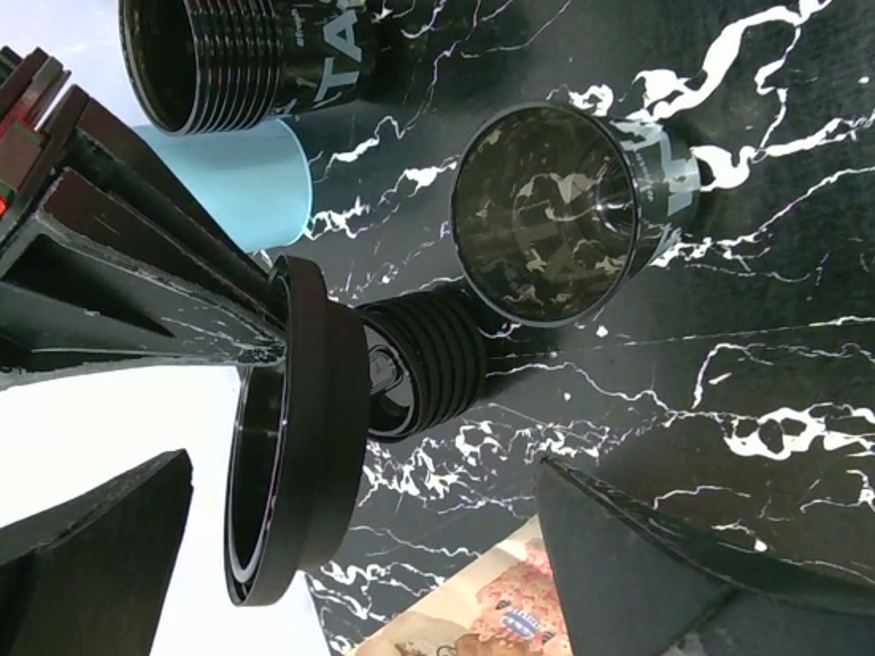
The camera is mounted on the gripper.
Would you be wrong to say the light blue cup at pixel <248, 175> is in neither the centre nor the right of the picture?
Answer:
no
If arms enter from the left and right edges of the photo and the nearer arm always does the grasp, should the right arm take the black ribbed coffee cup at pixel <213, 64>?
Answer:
no
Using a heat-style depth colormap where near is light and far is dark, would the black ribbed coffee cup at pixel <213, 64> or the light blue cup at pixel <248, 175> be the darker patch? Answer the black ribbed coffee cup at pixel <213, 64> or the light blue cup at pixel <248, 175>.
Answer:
the light blue cup
